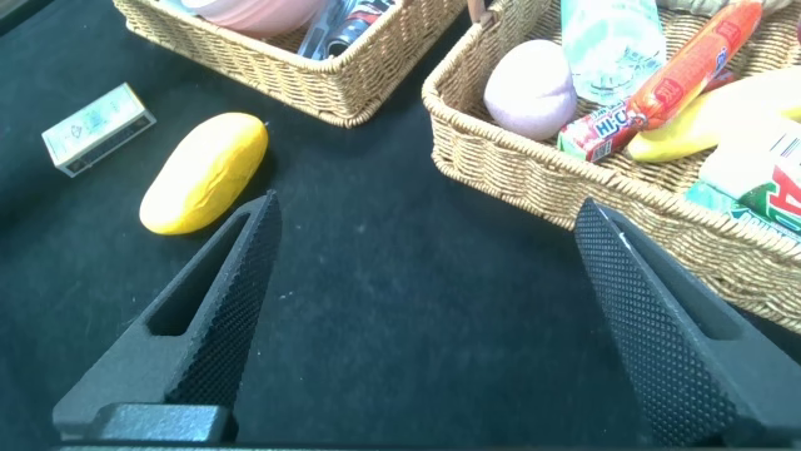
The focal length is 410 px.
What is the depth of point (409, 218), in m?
0.299
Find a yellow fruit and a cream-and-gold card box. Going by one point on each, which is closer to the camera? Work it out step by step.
Yellow fruit: at (204, 172), depth: about 30.7 cm
Cream-and-gold card box: at (96, 125), depth: about 39.3 cm
Compare the depths: 30.7 < 39.3
Closer to the camera: yellow fruit
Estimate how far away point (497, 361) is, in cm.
24.1
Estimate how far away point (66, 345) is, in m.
0.304
